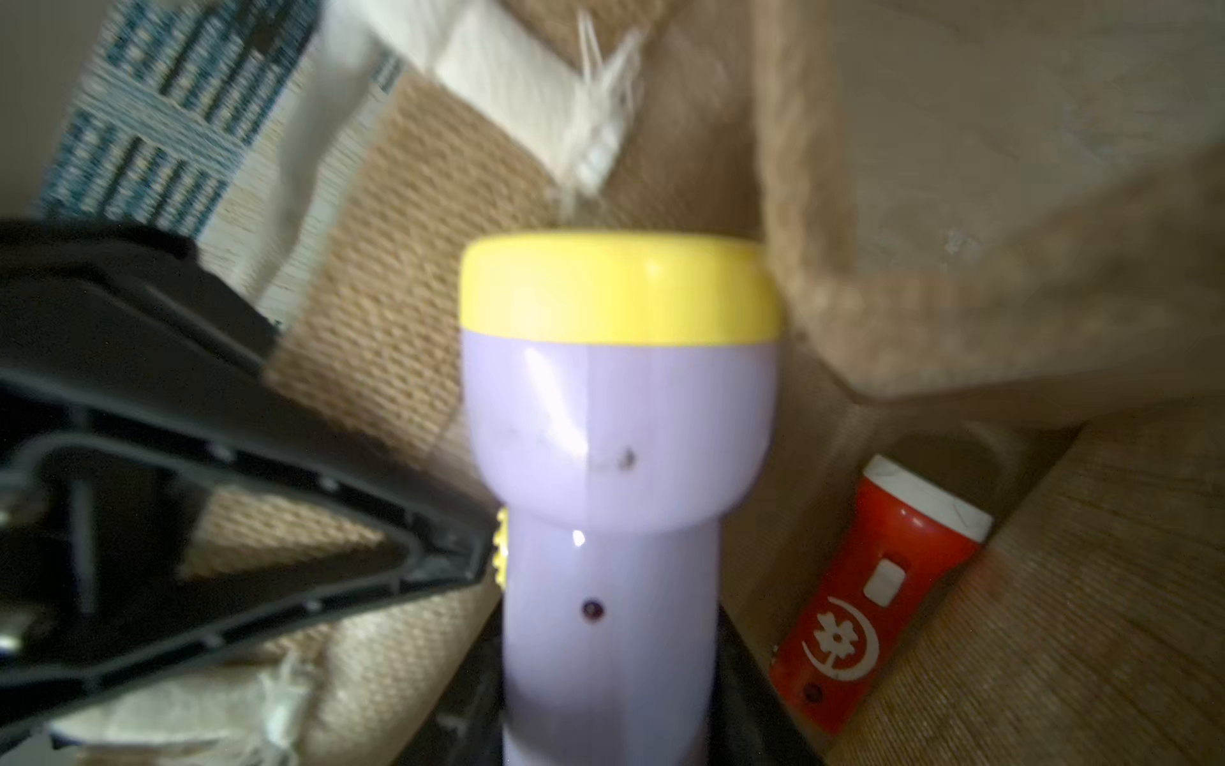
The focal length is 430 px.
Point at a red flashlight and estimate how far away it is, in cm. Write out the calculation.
Location: (916, 530)
Edge pixels: (807, 717), (935, 485)
Size in the image = √((935 - 807)² + (717 - 485)²) = 265 px
Real size ≈ 10.7 cm
Distance = focal length × real size / size in the image = 430 × 10.7 / 265 = 17.4 cm
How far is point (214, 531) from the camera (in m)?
0.08
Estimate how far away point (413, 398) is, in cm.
7.8
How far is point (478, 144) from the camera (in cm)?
6.9
